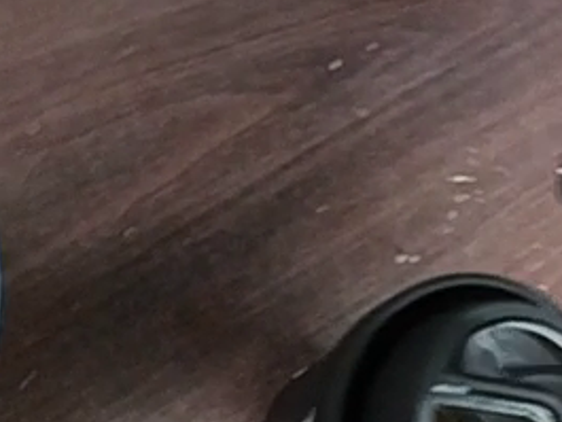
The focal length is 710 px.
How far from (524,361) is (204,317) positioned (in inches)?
5.36

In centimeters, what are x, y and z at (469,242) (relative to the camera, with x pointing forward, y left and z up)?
(30.4, -8.2, -1.4)

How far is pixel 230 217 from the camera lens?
0.915ft

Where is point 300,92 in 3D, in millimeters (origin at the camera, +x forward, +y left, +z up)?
(304, -8, 51)

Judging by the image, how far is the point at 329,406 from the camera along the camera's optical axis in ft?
0.504

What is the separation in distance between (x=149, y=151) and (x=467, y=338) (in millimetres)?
162

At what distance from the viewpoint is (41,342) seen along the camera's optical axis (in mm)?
246

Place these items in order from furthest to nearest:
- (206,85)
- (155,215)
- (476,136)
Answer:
(476,136)
(206,85)
(155,215)

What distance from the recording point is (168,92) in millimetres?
287

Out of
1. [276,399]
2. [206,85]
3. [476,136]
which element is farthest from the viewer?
[476,136]

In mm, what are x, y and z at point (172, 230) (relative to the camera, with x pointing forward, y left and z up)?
(272, 41, -7)

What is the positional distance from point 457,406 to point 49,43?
8.52 inches

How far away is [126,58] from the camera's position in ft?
0.939

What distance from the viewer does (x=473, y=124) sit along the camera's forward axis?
1.062ft

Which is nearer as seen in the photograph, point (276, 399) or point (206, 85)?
point (276, 399)

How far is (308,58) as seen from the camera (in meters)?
0.309

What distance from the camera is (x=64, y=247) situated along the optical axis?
10.18 inches

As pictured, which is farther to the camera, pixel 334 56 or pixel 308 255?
pixel 334 56

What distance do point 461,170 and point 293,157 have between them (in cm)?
7.8

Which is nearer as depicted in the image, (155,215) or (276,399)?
(276,399)

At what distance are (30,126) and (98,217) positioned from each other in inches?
1.80

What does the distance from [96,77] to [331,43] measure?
0.346 feet

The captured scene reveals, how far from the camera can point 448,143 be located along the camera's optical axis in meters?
0.316
